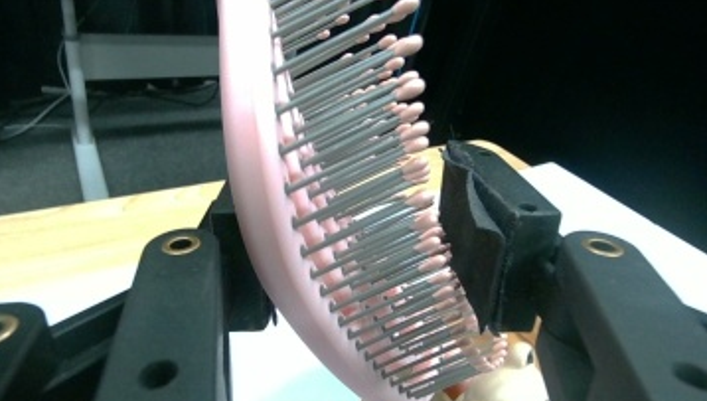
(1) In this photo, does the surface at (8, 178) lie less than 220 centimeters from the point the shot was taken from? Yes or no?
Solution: Yes
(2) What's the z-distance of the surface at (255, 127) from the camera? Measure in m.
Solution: 0.067
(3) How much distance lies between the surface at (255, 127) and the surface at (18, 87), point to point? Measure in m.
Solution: 1.912
